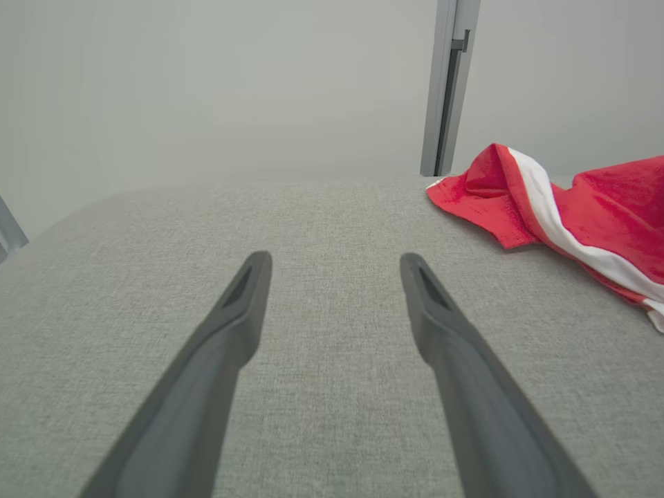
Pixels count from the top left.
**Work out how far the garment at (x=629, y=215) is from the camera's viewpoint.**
23.1cm

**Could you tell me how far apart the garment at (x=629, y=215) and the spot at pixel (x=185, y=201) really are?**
41.6cm

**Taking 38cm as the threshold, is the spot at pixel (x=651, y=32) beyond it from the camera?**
Yes

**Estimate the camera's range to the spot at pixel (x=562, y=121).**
61.1cm

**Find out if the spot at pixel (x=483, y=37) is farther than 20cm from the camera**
Yes

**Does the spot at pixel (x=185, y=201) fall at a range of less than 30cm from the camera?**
No

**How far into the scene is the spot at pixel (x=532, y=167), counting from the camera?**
26.4cm

